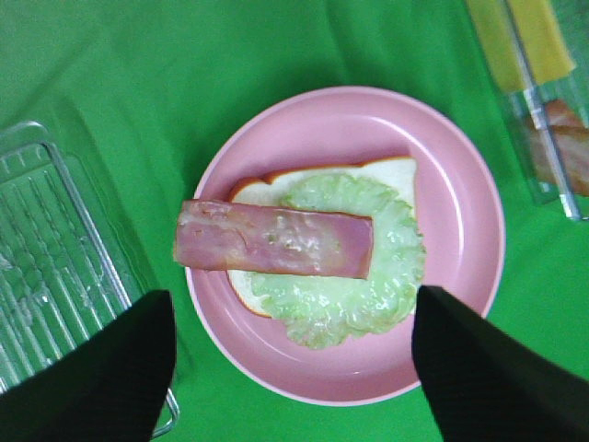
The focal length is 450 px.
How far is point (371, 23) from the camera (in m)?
0.310
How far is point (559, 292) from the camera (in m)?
0.345
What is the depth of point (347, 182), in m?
0.293
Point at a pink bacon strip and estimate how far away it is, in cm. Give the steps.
Pixel: (222, 235)
Edges: (176, 233), (371, 244)
Apparent span = sqrt((371 - 176)^2 + (244 - 233)^2) = 195 px
Real span: about 12.3 cm
Distance from the camera = focal length * real span / apparent span = 450 * 12.3 / 195 = 28.4 cm
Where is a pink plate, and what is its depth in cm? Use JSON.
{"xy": [334, 124], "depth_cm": 30.3}
